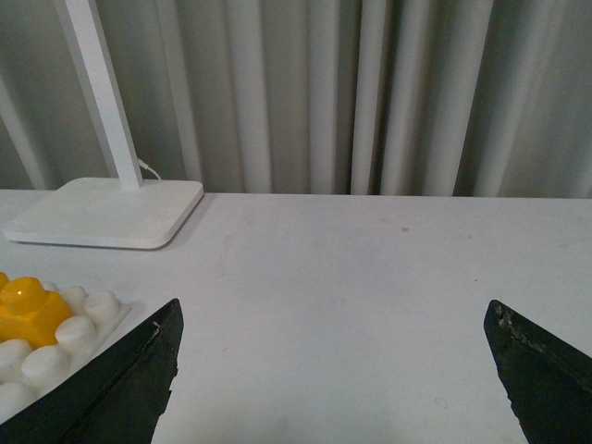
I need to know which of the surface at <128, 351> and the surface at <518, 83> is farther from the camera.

the surface at <518, 83>

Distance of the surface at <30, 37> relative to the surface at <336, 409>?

61.0 centimetres

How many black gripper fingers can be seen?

Two

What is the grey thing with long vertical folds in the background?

A curtain

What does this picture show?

A mostly empty white table with a yellow block on a white studded piece at the left, a white stand behind it, a grey curtain in the background and black gripper fingers at the lower edges.

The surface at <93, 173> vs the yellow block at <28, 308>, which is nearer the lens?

the yellow block at <28, 308>

